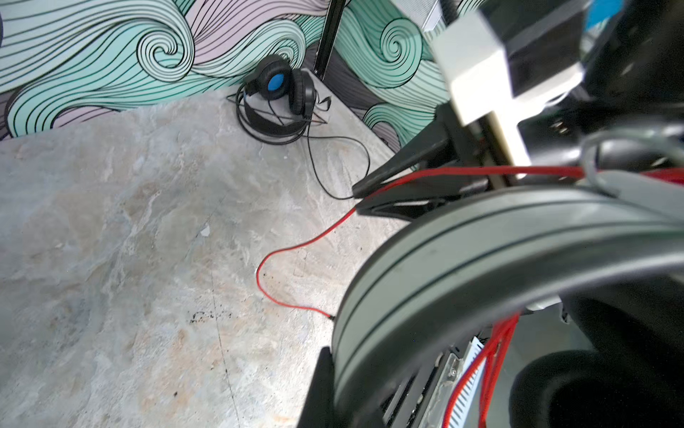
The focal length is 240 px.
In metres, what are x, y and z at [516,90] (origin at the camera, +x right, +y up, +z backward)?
(0.075, 0.051, -0.100)

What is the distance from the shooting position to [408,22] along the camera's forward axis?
0.627m

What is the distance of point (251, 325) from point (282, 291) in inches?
2.74

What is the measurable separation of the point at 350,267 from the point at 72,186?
501 millimetres

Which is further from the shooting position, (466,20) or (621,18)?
(621,18)

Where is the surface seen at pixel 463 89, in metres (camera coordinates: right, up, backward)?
(0.052, 0.051, -0.099)

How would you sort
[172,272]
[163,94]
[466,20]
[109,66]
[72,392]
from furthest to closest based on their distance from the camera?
[163,94] > [109,66] > [172,272] > [72,392] > [466,20]

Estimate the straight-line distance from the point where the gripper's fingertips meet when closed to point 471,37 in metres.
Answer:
0.130

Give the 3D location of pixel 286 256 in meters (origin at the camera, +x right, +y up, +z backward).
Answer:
(-0.098, -0.066, -0.467)

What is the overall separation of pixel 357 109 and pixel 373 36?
202mm

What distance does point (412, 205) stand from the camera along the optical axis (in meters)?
0.176

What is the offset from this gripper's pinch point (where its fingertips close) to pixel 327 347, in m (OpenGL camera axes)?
(-0.003, 0.006, 0.003)

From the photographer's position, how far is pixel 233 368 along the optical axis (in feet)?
1.169

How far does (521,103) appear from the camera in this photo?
4.19 inches

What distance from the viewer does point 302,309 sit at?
430 millimetres

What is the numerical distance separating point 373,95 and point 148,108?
611 mm

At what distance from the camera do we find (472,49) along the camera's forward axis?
3.70 inches

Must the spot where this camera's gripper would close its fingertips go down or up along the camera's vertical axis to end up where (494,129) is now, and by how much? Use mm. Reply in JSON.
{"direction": "up", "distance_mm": 93}

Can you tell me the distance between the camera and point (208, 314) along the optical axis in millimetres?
377

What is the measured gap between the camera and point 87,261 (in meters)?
0.357

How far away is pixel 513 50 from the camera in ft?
0.286

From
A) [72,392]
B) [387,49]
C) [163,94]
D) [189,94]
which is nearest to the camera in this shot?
[72,392]

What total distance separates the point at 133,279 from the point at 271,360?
0.240 metres

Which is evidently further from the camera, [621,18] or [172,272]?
[172,272]

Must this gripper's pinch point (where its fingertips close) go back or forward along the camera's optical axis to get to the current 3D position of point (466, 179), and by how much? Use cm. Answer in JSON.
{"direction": "forward", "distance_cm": 6.3}

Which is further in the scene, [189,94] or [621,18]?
[189,94]

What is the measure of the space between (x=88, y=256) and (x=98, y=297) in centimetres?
6.5
